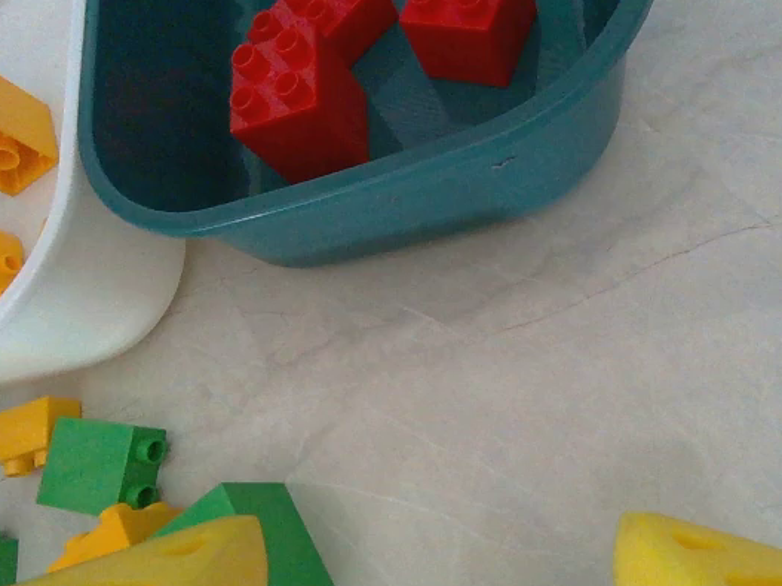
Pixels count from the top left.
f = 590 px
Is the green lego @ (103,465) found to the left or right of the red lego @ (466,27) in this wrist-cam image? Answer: left
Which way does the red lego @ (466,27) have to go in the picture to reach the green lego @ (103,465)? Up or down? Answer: down
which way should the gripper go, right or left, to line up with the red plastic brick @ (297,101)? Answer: left
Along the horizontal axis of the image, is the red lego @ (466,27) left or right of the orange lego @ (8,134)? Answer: right
